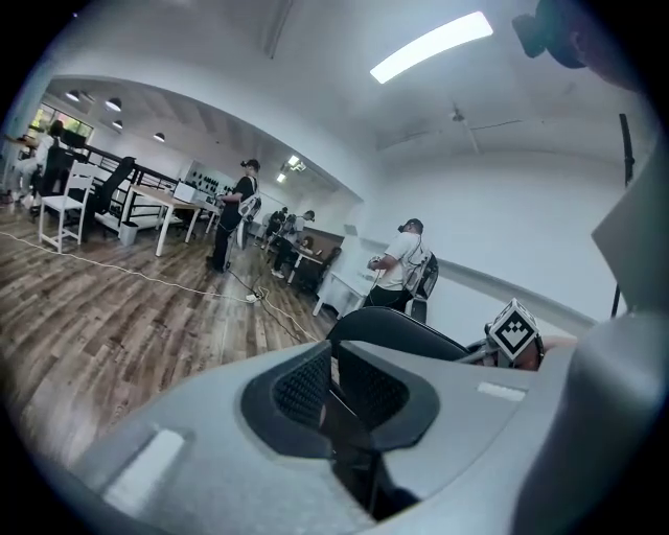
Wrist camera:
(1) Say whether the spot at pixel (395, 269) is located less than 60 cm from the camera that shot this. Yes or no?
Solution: No.
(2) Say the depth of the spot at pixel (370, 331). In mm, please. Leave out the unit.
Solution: 371
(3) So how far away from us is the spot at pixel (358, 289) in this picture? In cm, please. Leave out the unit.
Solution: 199.4
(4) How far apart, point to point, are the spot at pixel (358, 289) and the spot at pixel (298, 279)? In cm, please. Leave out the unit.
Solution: 191.7
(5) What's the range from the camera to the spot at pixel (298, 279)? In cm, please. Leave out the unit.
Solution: 354.6
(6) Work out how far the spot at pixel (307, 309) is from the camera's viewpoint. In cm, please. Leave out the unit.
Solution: 262.9
